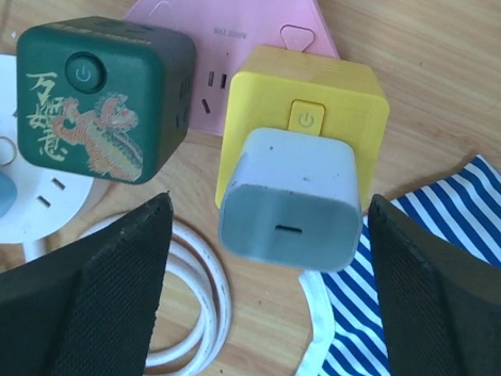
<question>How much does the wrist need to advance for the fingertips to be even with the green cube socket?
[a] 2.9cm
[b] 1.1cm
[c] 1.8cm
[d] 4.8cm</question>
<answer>[d] 4.8cm</answer>
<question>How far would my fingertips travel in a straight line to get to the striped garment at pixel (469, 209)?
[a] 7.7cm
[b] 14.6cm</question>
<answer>[b] 14.6cm</answer>
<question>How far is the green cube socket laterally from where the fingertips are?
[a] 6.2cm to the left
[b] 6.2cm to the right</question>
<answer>[a] 6.2cm to the left</answer>
